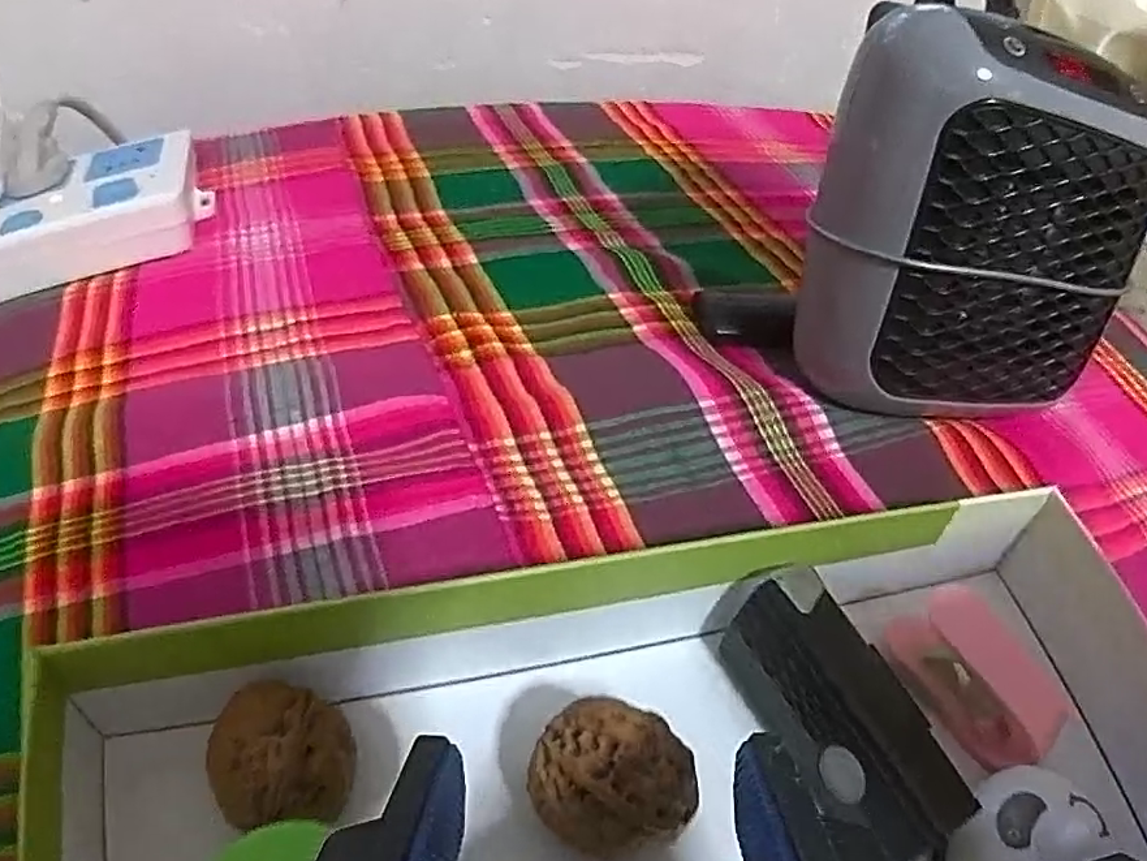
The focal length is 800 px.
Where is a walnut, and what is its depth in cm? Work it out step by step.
Pixel: (608, 780)
Edge pixels: (552, 720), (670, 838)
Apparent span = sqrt((670 - 552)^2 + (838 - 720)^2) = 167 px
True span: about 3.1 cm
Distance from the camera = focal length * true span / apparent span = 800 * 3.1 / 167 = 14.9 cm
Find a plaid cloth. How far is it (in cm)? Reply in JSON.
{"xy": [427, 351], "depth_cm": 24.0}
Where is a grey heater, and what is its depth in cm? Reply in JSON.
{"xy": [991, 180], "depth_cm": 17.8}
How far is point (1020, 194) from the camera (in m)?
0.180
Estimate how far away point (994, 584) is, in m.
0.207
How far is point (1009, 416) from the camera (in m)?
0.258
